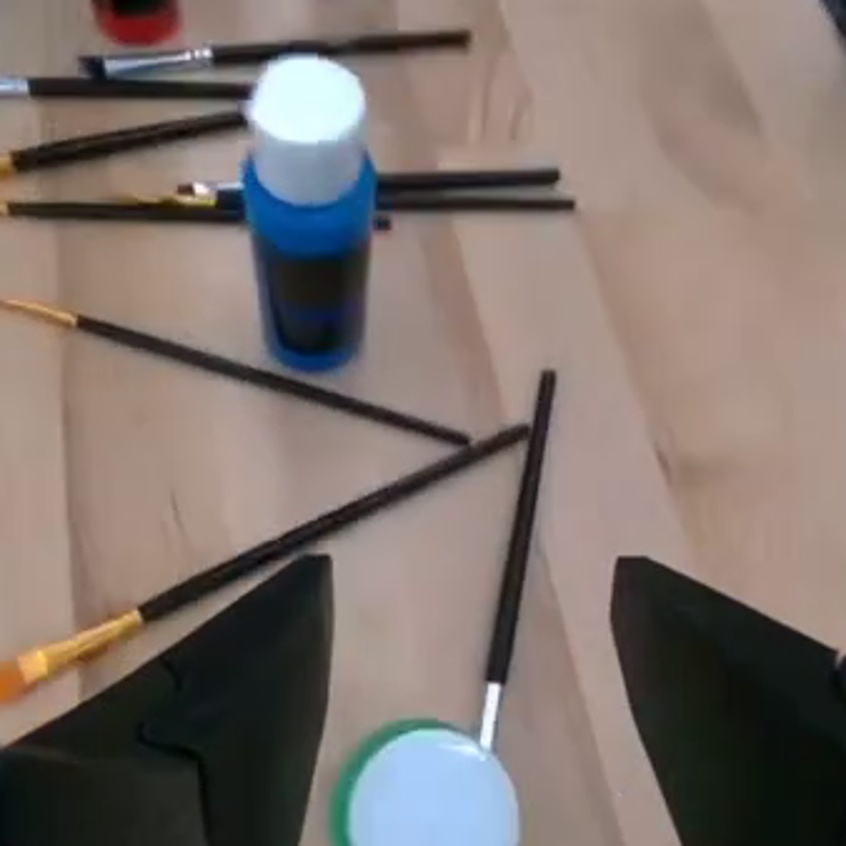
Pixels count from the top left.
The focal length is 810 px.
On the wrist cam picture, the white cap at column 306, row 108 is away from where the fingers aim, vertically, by 6.7 cm up.
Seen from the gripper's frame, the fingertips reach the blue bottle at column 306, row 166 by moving 3.2 cm to the left, 5.5 cm up and 9.4 cm forward.
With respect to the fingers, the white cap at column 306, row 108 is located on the left.
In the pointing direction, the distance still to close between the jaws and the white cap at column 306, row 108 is 9.4 cm.
